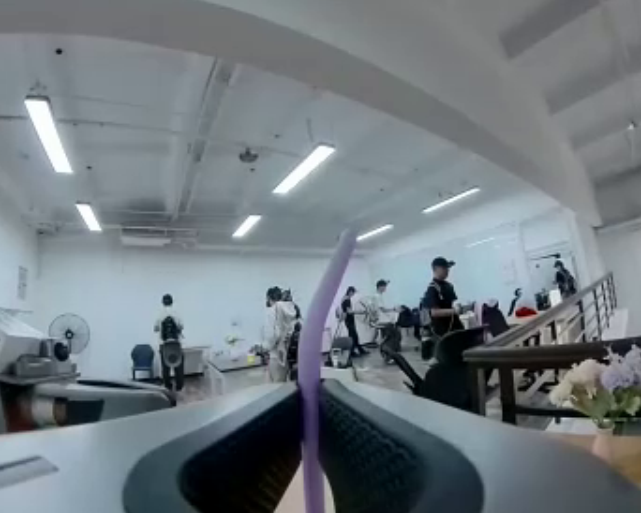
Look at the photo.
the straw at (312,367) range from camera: 0.10 m
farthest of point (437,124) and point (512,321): point (512,321)
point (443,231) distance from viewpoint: 5.82 m
